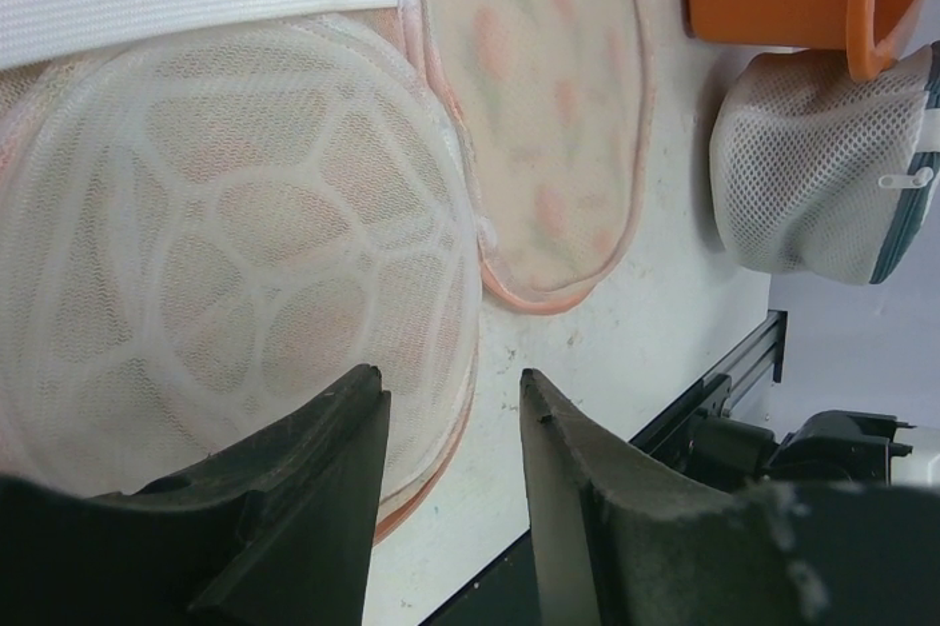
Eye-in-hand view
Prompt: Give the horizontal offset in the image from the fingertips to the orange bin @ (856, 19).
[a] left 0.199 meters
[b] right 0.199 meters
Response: b

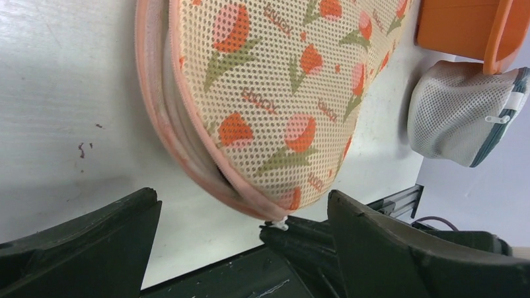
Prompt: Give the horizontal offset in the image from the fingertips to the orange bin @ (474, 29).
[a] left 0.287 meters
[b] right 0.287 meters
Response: b

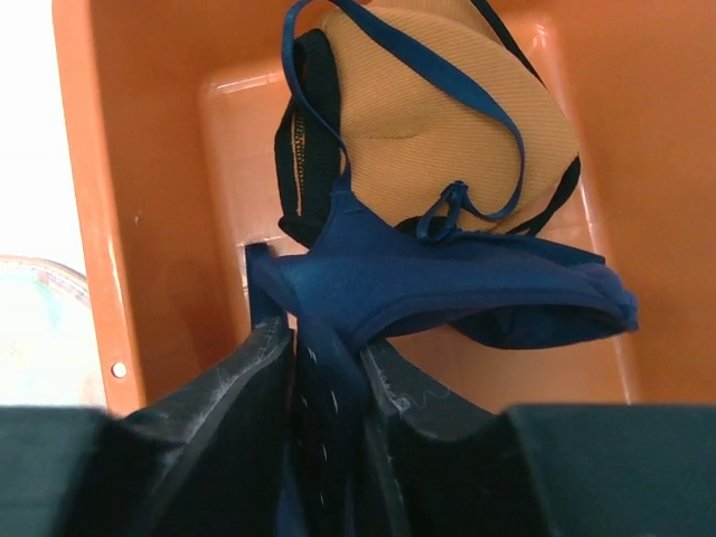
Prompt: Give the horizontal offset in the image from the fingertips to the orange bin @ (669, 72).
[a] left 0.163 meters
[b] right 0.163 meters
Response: b

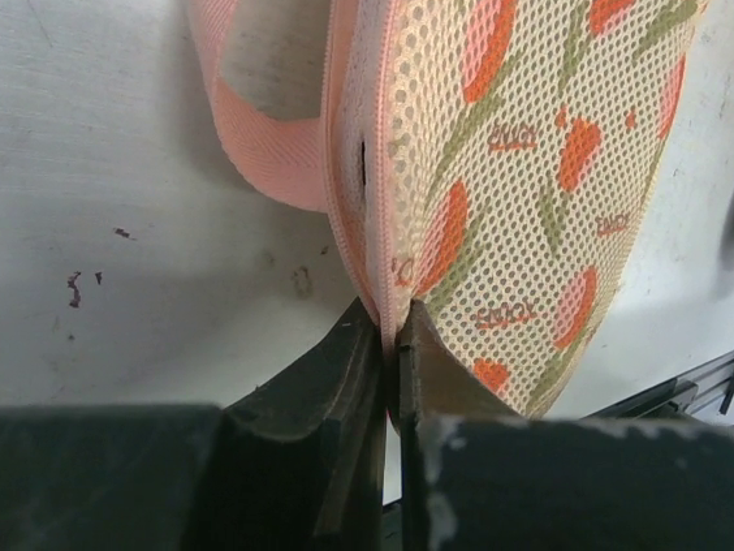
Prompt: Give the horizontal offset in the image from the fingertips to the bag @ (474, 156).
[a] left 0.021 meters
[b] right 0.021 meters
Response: b

